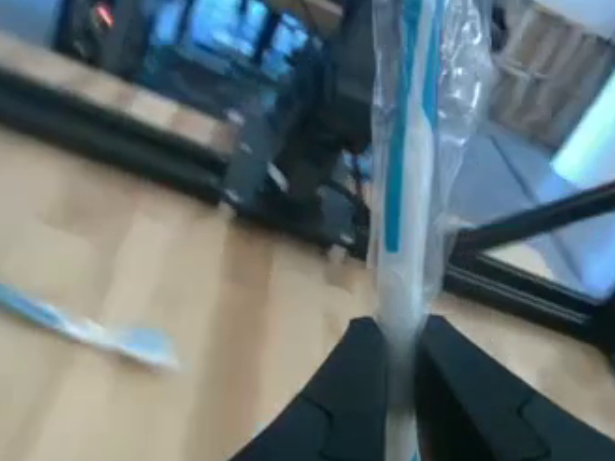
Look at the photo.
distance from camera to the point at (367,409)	6.9 cm.
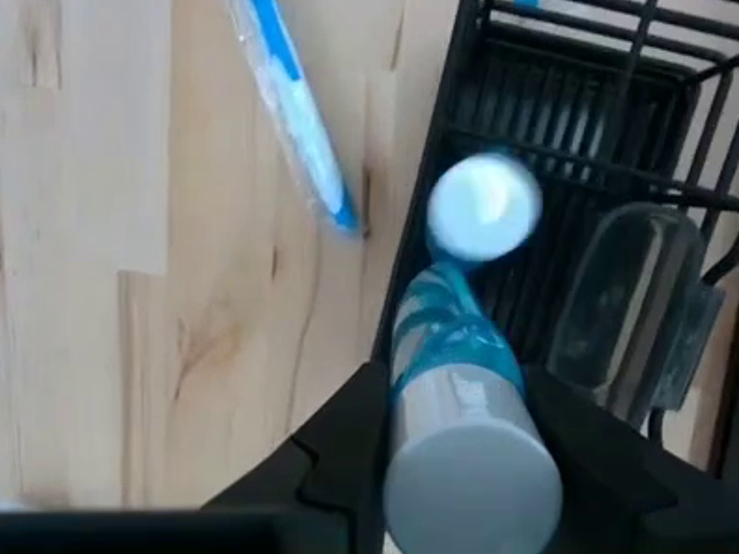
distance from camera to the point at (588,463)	6.9 cm.
